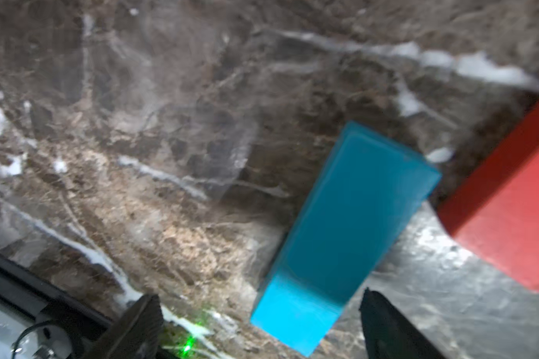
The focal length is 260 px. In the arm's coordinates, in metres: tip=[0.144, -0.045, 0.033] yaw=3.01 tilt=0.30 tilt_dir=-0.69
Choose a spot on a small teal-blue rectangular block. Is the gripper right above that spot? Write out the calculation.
Small teal-blue rectangular block: at (375, 182)
Going straight down, the gripper lands at: (265, 276)
Error right in the image ≈ 0.037 m
Error up in the image ≈ 0.044 m
Image right, in the arm's axes = (cos(yaw), sin(yaw)) = (cos(3.01), sin(3.01)) = (-0.991, 0.131)
Image up, in the arm's axes = (-sin(yaw), cos(yaw)) = (-0.131, -0.991)
Move = error right × image right + error up × image up = 0.037 × (-0.991, 0.131) + 0.044 × (-0.131, -0.991) = (-0.042, -0.039) m
Target = tip + move = (0.144, -0.045) + (-0.042, -0.039) = (0.102, -0.084) m
Distance to move = √((-0.042)² + (-0.039)²) = 0.057 m
Lined up (within 0.02 m)? 0.057 ≥ 0.02, so no
